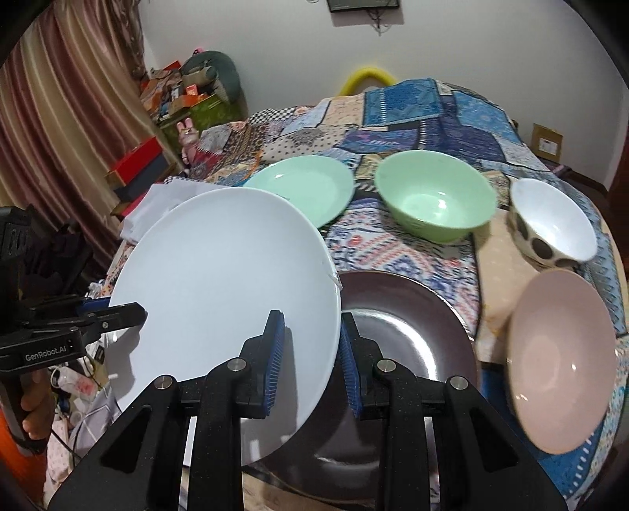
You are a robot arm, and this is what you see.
please estimate depth for the green bowl seen at 436,196
Round it. Reply in plain English. -> Around 27 cm.
Guess how far the large white plate seen at 223,275 is from the lens. Round it. Reply in plain English. -> Roughly 16 cm.
Let me know the depth of the mint green plate seen at 306,184. Round it. Reply in plain English. -> That's 36 cm.
What depth does the camera see point 484,99 at? Round it. Reply in plain English. -> That's 47 cm.
What distance separates point 434,320 from the camera? Round it. Reply in plain English. -> Roughly 17 cm.
If I'm looking through this camera, how far away is the dark brown plate seen at 409,334? Round it. Reply in plain English. -> It's about 18 cm away.
which one closer to camera, point 341,437 or point 109,225? Reply in plain English. -> Point 341,437 is in front.
What's the camera depth reading for point 406,315? Round it. Reply in plain English. -> It's about 18 cm away.
